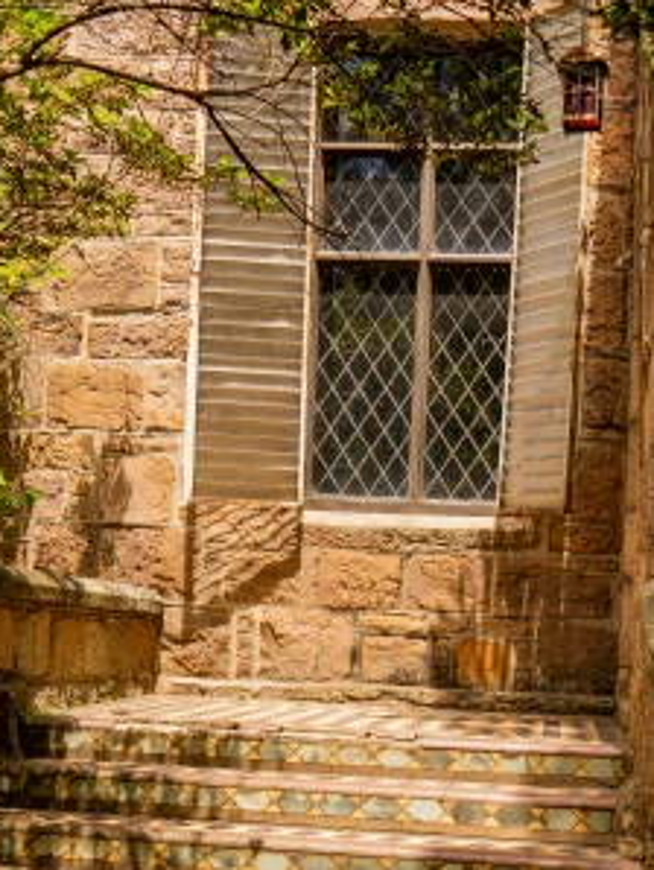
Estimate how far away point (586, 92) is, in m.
6.500
